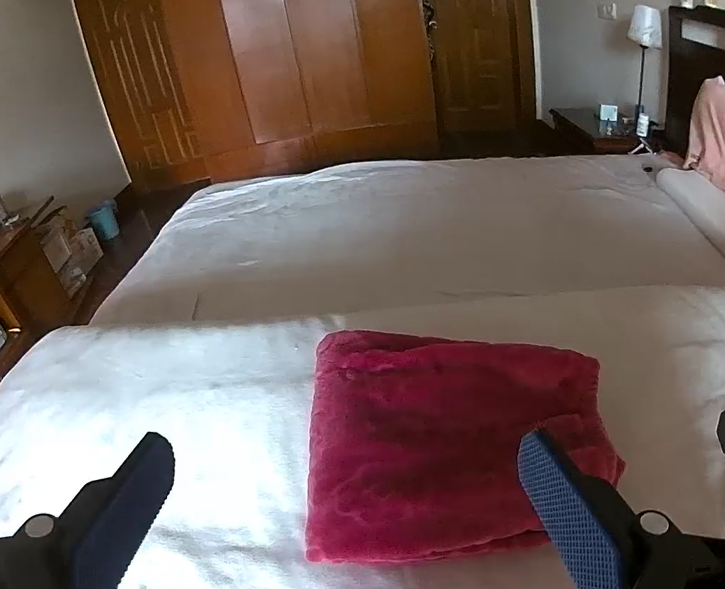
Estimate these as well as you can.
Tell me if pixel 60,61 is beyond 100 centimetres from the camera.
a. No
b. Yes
b
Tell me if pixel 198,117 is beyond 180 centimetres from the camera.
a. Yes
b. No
a
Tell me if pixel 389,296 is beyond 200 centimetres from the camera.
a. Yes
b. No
b
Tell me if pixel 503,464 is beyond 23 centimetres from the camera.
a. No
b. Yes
b
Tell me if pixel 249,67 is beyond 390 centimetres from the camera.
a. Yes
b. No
b
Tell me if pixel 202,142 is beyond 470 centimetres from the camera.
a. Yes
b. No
b
